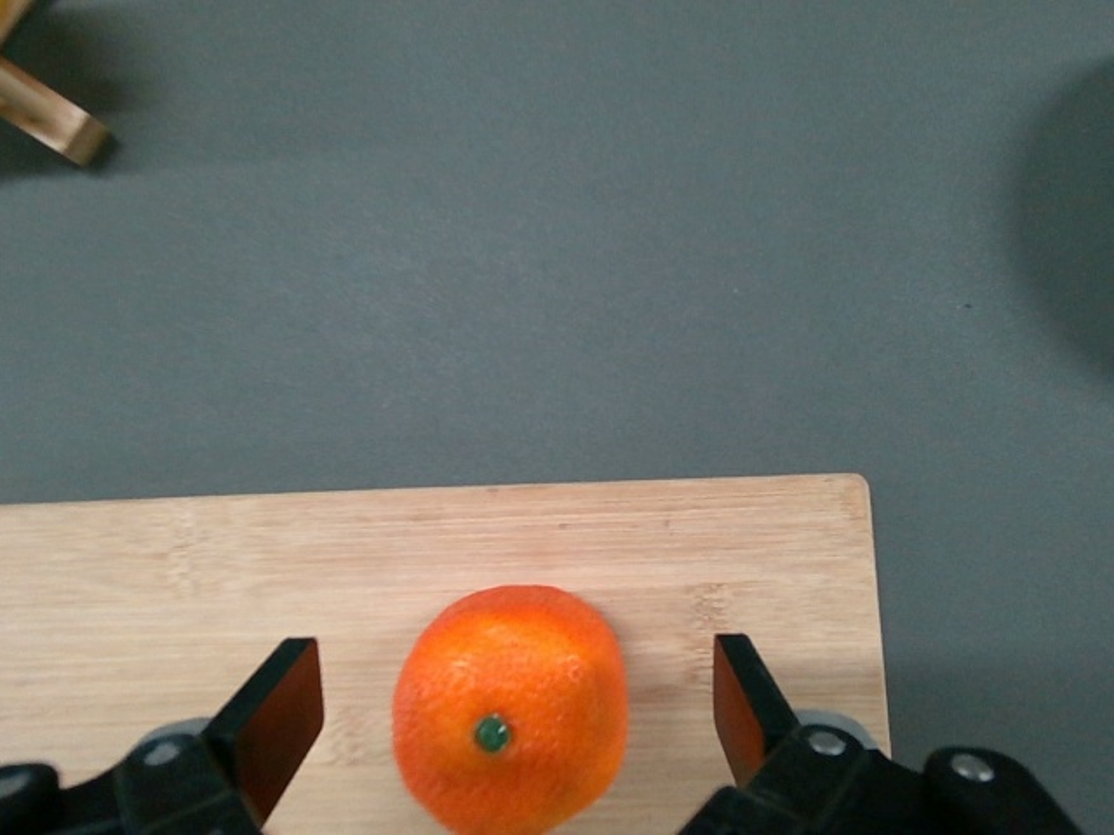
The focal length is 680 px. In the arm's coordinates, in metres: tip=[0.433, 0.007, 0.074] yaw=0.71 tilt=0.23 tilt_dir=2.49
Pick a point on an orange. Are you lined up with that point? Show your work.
Orange: at (512, 707)
Spot straight below the gripper: (524, 669)
Gap right in the image ≈ -0.003 m
Gap up in the image ≈ -0.009 m
Image right, in the arm's axes = (cos(yaw), sin(yaw)) = (cos(0.71), sin(0.71)) = (0.758, 0.652)
Image up, in the arm's axes = (-sin(yaw), cos(yaw)) = (-0.652, 0.758)
Move = gap right × image right + gap up × image up = -0.003 × (0.758, 0.652) + (-0.009) × (-0.652, 0.758) = (0.004, -0.009) m
New position = tip + move = (0.433, 0.007) + (0.004, -0.009) = (0.437, -0.002) m
Length of the move = √(0.004² + (-0.009)²) = 0.010 m
Lined up (within 0.02 m)? 0.010 < 0.02, so yes
